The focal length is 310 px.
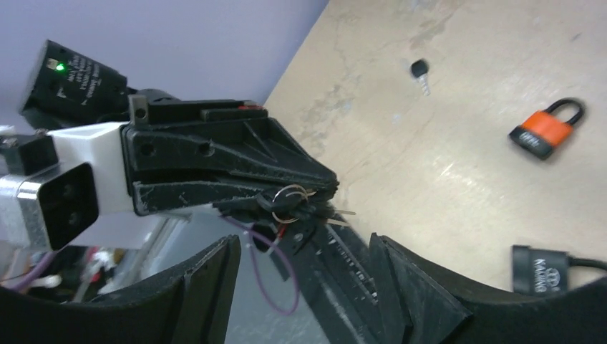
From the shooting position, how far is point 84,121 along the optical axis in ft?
0.728

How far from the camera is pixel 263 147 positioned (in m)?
0.211

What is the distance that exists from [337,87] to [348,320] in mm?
412

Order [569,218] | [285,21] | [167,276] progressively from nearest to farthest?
[167,276] → [569,218] → [285,21]

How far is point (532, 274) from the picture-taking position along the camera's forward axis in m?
0.315

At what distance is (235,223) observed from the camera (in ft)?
2.293

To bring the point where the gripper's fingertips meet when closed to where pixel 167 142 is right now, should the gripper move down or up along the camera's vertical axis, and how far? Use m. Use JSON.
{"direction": "up", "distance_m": 0.046}

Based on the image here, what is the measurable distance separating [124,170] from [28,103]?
8.2cm

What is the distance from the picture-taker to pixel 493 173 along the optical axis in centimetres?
38.6

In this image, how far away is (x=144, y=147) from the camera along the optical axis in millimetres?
182

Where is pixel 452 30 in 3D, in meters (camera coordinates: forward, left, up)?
(0.470, -0.218, 0.222)

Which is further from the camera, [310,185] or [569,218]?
[569,218]

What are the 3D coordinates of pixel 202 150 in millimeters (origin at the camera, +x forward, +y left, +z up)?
(192, 66, 16)

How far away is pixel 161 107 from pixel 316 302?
1.352ft

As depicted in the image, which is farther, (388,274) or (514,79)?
(514,79)

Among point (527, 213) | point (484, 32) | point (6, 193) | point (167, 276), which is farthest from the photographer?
point (484, 32)

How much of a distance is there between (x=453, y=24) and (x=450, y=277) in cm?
49.9

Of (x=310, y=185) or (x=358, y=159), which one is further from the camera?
(x=358, y=159)

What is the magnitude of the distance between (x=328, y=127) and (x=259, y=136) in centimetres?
38.1

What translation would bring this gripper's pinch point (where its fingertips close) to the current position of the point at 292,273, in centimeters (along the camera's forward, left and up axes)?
(40.7, 2.8, -14.7)

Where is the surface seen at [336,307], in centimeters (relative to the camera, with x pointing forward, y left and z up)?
(48.2, -4.2, -20.4)

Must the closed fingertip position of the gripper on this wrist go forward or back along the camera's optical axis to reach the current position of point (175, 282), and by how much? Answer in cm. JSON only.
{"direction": "back", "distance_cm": 6.8}

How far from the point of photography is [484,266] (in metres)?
0.369

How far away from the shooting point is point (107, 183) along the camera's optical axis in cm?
19.2

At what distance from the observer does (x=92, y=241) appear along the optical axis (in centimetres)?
91.4

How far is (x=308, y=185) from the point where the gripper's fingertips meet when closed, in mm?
47

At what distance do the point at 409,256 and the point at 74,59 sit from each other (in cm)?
25.4
